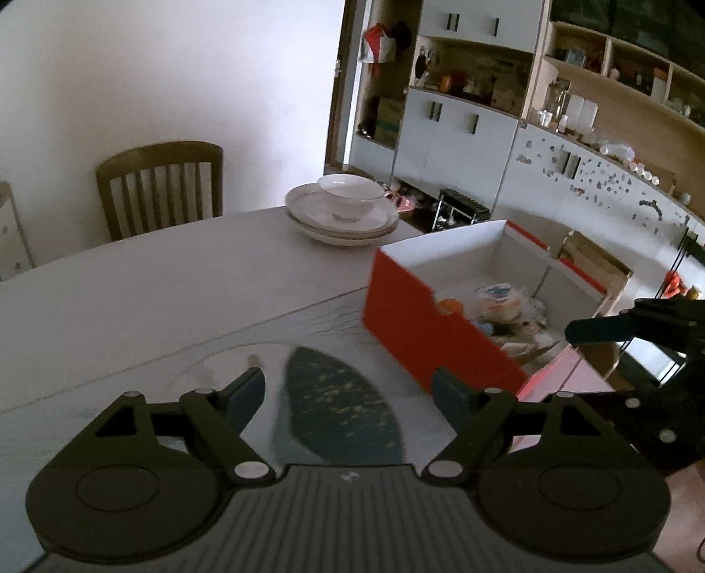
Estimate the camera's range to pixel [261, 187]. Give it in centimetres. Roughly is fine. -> 127
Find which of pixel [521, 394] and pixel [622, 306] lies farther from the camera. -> pixel [622, 306]
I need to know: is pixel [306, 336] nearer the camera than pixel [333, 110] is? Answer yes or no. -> Yes.
